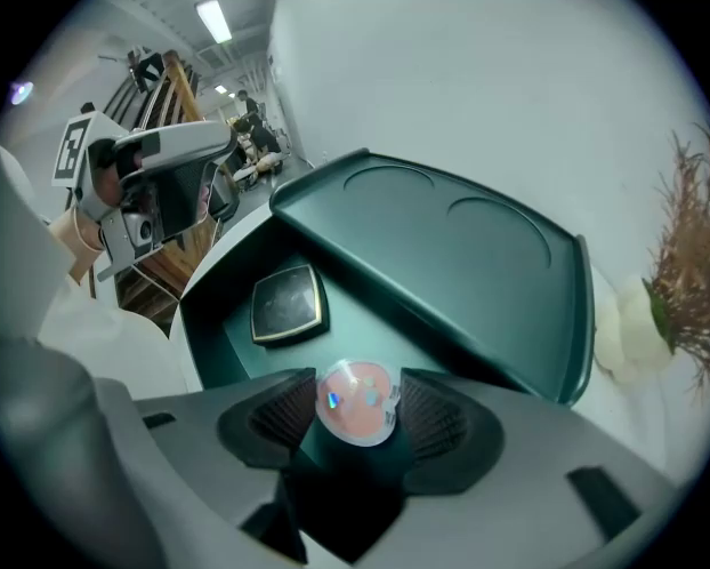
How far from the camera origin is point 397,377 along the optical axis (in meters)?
0.095

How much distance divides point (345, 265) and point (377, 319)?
55 millimetres

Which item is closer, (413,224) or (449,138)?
(413,224)

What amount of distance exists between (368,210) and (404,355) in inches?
4.31

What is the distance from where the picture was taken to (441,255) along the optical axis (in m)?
0.090

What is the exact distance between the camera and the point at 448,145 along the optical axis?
32.5 centimetres

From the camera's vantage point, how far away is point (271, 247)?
16.3 centimetres

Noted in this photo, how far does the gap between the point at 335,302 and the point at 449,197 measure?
13.0 cm

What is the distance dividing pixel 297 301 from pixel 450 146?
486 millimetres

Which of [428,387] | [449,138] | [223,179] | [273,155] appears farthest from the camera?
[273,155]

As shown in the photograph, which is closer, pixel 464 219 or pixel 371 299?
pixel 464 219

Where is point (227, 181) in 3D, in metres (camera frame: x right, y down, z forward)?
(-1.665, -1.353, 1.748)

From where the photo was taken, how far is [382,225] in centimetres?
10.9

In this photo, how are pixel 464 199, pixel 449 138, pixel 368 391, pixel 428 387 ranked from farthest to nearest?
pixel 449 138, pixel 464 199, pixel 368 391, pixel 428 387

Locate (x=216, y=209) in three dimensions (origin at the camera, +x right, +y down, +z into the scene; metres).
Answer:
(-1.611, -0.870, 1.589)

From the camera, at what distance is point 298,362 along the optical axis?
0.125m

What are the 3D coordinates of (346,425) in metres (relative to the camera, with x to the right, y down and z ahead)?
(-0.005, 0.085, 0.087)

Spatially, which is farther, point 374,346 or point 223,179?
point 223,179

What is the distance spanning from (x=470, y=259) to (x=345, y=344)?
0.104 metres

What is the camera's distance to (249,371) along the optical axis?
0.414 feet

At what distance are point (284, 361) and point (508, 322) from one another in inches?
5.94

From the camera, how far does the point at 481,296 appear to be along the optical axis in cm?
7.4

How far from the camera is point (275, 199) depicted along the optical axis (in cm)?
13.8
